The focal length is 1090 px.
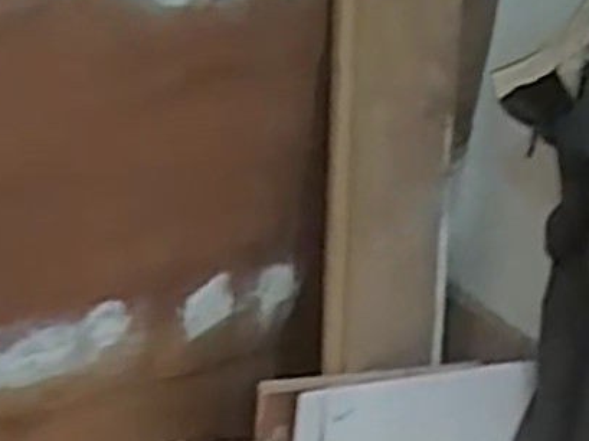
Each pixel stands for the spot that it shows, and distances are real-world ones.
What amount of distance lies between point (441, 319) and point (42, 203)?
2.535ft

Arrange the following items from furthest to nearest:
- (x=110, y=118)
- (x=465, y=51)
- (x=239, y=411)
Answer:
(x=239, y=411), (x=465, y=51), (x=110, y=118)

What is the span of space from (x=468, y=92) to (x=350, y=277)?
1.184ft

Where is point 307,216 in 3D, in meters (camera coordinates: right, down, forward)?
(0.020, -0.006, 1.726)

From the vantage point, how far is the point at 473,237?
5.822 feet

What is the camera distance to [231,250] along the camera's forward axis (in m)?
1.698

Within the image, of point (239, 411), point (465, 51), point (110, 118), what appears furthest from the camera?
point (239, 411)

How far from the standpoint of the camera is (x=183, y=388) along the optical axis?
5.856ft

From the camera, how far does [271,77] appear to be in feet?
4.889

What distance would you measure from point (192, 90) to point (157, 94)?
0.052m

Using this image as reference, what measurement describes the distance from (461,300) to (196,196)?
1.749 feet

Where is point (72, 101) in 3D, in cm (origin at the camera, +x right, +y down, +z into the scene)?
(-27.6, -14.8, 135.0)

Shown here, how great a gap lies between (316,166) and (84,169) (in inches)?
15.85

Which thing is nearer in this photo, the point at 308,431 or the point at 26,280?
the point at 26,280

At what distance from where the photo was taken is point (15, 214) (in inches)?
54.91

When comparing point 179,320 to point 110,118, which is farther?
point 179,320

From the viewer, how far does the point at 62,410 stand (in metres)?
1.637

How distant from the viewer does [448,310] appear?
1876 millimetres

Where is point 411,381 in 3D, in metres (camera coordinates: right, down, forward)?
(0.186, 0.255, 1.767)

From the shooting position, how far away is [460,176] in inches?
66.67

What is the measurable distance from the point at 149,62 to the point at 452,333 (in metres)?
0.803

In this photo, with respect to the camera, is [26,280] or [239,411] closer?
[26,280]

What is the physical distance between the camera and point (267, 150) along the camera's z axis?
5.227ft
